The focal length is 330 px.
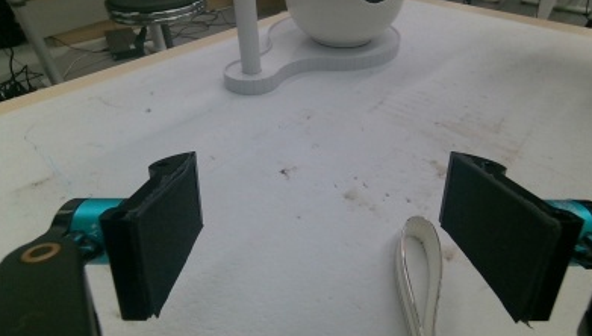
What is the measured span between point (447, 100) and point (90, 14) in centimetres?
179.9

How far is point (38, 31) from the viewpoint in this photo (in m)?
1.404

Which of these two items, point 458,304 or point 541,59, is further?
point 541,59

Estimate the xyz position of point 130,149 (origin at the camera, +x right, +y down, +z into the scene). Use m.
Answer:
(-0.134, -0.015, 0.265)

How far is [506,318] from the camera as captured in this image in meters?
0.164

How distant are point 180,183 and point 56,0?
6.073ft

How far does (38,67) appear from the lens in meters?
1.703

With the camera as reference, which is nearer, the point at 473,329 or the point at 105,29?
the point at 473,329

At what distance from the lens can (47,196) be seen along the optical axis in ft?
0.739

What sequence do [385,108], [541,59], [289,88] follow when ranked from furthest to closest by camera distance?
[541,59] > [289,88] > [385,108]

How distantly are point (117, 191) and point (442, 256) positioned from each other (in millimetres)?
217

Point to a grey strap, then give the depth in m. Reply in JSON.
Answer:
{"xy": [421, 282], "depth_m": 0.178}

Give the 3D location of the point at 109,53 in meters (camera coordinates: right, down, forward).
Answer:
(-1.152, -0.708, 2.007)

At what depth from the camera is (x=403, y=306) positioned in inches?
6.55

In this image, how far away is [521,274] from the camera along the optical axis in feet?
0.245

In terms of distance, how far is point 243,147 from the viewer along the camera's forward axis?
26.6 cm

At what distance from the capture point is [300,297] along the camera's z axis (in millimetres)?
172

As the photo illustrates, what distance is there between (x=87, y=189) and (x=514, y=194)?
9.90 inches
